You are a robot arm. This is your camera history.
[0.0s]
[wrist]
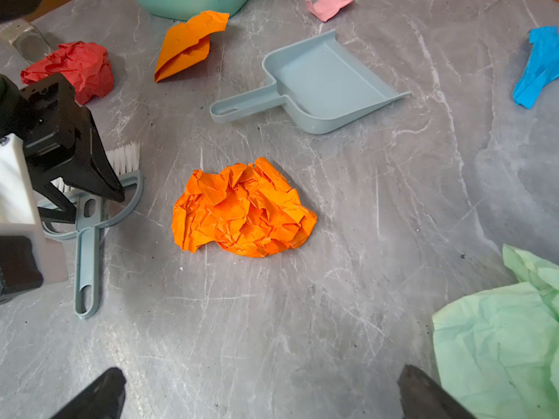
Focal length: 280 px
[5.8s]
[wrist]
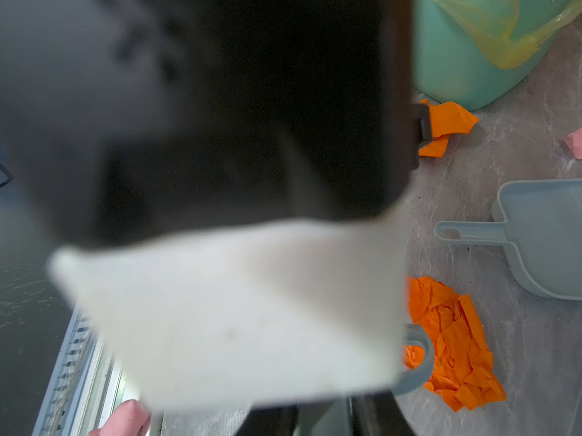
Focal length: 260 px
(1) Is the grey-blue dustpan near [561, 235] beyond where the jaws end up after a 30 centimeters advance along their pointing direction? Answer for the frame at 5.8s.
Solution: no
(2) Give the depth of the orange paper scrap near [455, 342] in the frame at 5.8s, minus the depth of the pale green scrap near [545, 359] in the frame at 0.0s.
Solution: 5.8 centimeters
